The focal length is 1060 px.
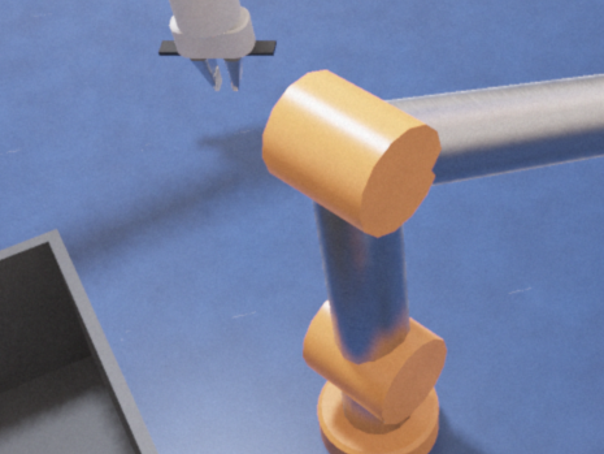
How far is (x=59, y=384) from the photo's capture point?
3.422ft

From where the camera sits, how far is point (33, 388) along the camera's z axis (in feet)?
3.421

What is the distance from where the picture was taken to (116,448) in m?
0.987

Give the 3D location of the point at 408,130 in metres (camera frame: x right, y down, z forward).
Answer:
(0.068, -0.062, 0.675)

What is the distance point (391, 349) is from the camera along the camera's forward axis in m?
0.848

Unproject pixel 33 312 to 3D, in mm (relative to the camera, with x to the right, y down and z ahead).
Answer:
(-248, 79, 991)

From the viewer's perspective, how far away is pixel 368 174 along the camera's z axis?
66.7cm

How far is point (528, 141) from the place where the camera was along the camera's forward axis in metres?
0.755

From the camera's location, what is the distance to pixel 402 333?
845 mm

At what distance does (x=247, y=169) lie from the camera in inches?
48.57

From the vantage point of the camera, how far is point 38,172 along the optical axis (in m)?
1.262
